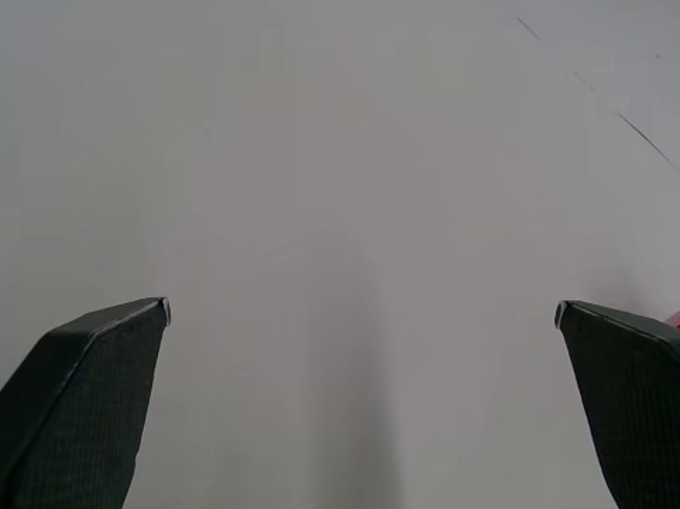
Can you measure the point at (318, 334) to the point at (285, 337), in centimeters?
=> 1cm
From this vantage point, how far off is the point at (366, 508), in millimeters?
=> Roughly 127mm.
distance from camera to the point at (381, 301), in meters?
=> It's roughly 0.17m from the lens.
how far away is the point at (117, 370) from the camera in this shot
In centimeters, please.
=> Around 8cm.
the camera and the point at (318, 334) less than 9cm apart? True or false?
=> False
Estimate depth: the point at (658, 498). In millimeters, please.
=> It's 69mm away.
